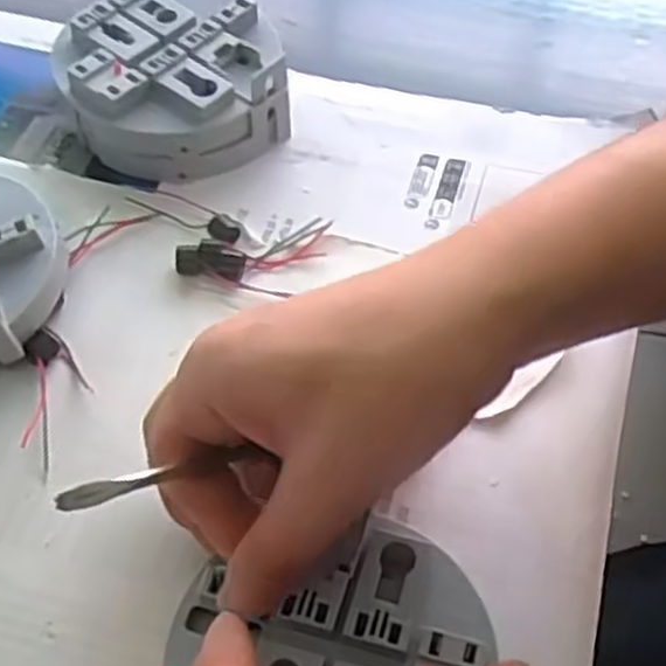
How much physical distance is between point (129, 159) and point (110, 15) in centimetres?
7.0

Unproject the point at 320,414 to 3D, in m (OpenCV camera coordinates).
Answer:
(-0.003, 0.022, 0.248)

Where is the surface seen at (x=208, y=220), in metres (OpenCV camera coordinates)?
(-0.055, -0.050, 0.409)

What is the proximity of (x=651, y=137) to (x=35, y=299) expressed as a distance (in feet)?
0.783

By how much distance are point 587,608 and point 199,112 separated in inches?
10.27

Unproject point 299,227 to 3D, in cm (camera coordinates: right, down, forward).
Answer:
(-1.5, -4.7, 41.1)

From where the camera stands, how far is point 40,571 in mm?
312

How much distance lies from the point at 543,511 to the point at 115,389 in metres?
0.170

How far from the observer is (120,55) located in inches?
16.69

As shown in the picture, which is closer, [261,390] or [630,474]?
[261,390]

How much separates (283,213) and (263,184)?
1.9 cm

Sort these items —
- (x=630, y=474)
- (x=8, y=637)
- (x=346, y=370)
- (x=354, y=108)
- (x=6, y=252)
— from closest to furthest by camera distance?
1. (x=346, y=370)
2. (x=8, y=637)
3. (x=6, y=252)
4. (x=354, y=108)
5. (x=630, y=474)

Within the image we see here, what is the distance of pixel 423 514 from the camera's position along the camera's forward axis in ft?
1.081

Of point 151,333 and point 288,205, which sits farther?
point 288,205

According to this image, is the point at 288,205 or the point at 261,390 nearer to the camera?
the point at 261,390

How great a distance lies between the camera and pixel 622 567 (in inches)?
18.57

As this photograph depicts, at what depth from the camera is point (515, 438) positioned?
34.1 centimetres

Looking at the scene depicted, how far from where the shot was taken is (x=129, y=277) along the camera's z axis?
0.392m

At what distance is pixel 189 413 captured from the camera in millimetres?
266

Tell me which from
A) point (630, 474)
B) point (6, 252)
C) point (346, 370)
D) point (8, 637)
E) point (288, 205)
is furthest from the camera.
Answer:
point (630, 474)

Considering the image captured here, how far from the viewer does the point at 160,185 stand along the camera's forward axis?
1.396 feet

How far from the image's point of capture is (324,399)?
0.812 feet

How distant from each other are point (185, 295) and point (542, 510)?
0.171 metres
